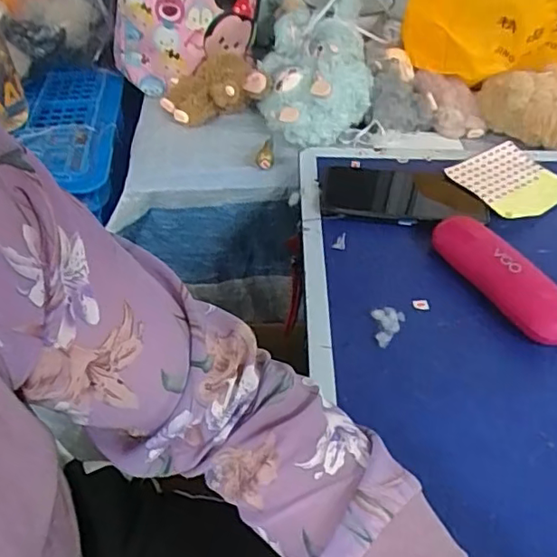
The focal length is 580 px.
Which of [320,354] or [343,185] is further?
[343,185]

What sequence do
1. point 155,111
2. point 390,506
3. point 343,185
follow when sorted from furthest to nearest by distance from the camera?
point 155,111
point 343,185
point 390,506

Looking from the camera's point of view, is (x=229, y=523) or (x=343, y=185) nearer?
(x=229, y=523)

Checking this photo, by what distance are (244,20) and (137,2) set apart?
13.0 cm

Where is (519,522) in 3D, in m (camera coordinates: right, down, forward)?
(0.155, 0.157, 0.372)

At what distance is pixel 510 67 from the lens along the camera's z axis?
0.71m

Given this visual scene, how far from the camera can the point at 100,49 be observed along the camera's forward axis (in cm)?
78.8

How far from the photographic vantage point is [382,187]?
0.60 metres

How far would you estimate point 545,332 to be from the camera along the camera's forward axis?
46.6 centimetres

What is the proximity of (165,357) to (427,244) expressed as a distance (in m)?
0.32

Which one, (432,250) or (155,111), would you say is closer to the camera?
(432,250)

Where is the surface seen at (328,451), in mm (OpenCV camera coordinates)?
(29, 101, 336)

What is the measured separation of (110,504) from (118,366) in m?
0.27

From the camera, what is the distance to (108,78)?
78.1cm

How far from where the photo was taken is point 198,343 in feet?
1.07

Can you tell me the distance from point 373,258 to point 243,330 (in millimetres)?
204

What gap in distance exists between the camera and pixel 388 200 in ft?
1.93

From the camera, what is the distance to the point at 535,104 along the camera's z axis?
0.68 m

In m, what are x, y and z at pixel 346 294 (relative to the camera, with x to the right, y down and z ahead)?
(0.059, 0.014, 0.500)

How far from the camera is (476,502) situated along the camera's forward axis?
1.246 ft

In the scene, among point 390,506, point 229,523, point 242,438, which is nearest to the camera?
point 390,506

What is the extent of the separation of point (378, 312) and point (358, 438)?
15.4 centimetres

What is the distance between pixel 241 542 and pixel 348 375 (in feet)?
0.64
